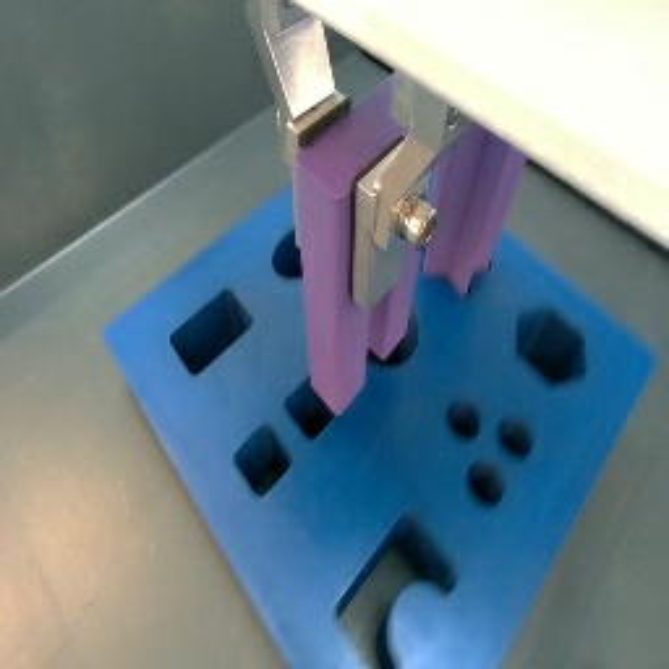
Query: Could you check if the surface at x=181, y=327 is closer to the camera than 5.3 inches?
Result: No
Query: need distance the surface at x=393, y=296 to the surface at x=280, y=359
No need to be exact. Don't use digits.
Result: Three inches
Query: How far off is the surface at x=393, y=296 from whoever took this picture? No need to be exact. Don't use digits.
Result: Seven inches
Query: how far away is the surface at x=262, y=401 from the camera in this shot
No need to be exact. Don't use digits.
Result: Eight inches
Query: depth of the surface at x=375, y=226
No need to be exact. Don't use digits.
Result: Five inches
